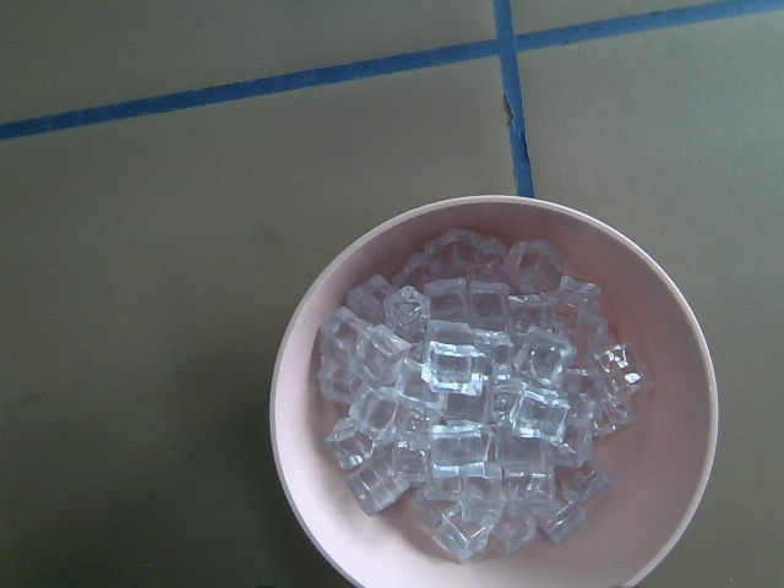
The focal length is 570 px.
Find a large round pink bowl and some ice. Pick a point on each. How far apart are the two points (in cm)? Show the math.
Large round pink bowl: pixel (657, 462), depth ≈ 28.7 cm
Ice: pixel (363, 299), depth ≈ 30.6 cm
Difference across the image ≈ 17.1 cm
Depth difference = 30.6 - 28.7 = 1.9 cm
Straight-line distance = √(difference across the image² + depth difference²) = √(17.1² + 1.9²) = 17.2 cm
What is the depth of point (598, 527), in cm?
30.0
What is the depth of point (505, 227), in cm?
28.7
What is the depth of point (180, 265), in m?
0.361
